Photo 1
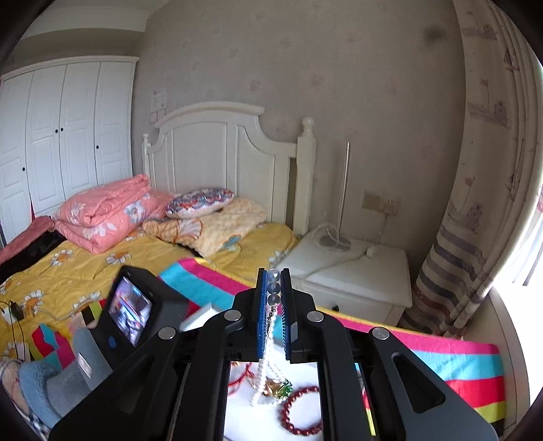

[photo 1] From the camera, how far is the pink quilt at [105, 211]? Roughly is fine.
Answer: 0.80 meters
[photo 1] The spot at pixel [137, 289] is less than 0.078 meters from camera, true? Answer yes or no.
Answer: no
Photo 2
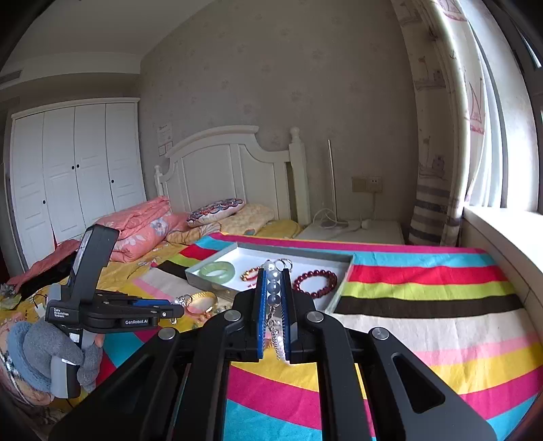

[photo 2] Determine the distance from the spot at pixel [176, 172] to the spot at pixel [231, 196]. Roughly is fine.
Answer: 0.67 meters
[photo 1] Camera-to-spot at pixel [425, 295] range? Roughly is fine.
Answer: 0.57 meters
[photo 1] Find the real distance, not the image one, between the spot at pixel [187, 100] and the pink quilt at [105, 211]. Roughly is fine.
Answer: 0.97 meters
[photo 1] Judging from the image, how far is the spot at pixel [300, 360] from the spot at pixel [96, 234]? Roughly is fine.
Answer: 1.10 meters
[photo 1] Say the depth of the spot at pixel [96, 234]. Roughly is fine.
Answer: 0.74 meters
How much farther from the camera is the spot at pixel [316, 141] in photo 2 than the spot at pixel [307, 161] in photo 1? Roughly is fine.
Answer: 0.18 meters
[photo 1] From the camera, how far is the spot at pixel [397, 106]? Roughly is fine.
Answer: 0.70 meters
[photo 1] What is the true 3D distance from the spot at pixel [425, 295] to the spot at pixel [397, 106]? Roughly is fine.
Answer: 0.79 meters
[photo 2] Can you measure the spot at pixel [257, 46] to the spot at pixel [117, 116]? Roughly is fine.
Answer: 1.83 meters
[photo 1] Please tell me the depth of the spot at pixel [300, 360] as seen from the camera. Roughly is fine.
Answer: 0.07 meters
